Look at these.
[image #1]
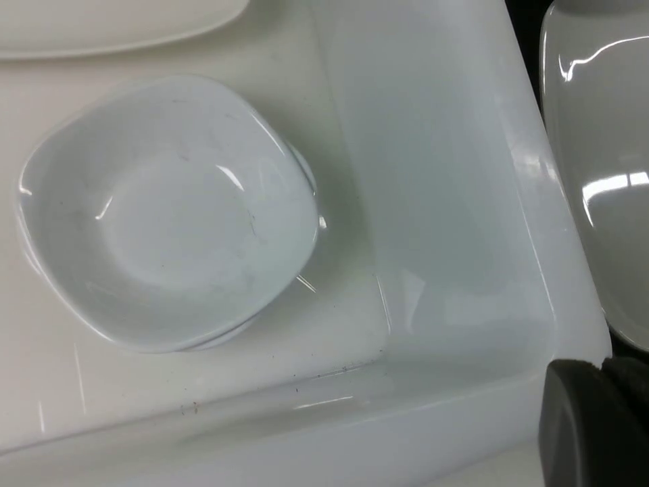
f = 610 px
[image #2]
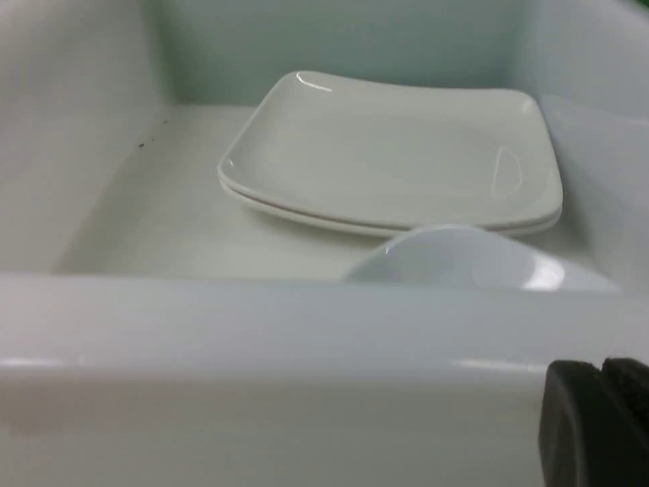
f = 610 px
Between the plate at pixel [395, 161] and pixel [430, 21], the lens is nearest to the plate at pixel [395, 161].
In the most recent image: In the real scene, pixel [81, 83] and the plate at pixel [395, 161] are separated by 0.22 meters, point to point.
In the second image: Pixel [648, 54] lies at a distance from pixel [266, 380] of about 0.32 meters.
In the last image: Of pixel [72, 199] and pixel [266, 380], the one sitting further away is pixel [72, 199].
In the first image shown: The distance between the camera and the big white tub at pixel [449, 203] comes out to 0.25 meters.
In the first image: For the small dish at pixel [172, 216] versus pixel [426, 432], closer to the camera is pixel [426, 432].
